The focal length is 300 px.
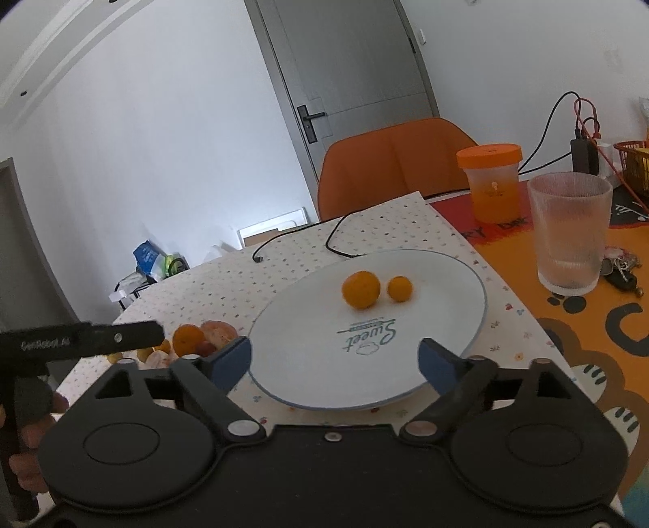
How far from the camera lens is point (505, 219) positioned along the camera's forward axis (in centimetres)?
40.0

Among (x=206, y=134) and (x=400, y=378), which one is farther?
(x=206, y=134)

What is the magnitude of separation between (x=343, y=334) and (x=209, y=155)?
1.82 m

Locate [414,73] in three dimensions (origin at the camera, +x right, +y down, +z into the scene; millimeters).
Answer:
(487, -1179, 1509)

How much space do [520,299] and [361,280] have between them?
0.16 m

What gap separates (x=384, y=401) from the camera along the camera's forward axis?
0.535 ft

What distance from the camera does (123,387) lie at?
7.0 cm

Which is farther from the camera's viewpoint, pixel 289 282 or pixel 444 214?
pixel 444 214

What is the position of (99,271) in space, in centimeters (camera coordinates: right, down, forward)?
(-202.7, 2.5, 204.1)

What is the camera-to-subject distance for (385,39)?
142.0 centimetres

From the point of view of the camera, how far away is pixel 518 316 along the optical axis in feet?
0.73

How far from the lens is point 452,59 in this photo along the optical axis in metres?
1.12

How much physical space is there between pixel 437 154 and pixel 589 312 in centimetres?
66.9

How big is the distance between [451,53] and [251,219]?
1.54 meters

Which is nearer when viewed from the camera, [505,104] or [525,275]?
[525,275]

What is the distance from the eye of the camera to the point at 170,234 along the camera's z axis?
194.5 centimetres

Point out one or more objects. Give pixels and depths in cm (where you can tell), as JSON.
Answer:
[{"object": "mandarin", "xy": [361, 289], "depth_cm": 29.7}, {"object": "ribbed glass", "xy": [570, 232]}, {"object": "orange-lidded jar", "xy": [492, 183], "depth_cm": 37.9}, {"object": "small kumquat", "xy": [400, 288], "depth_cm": 29.2}, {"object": "white plate", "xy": [454, 284], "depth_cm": 25.8}]

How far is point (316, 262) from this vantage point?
471mm
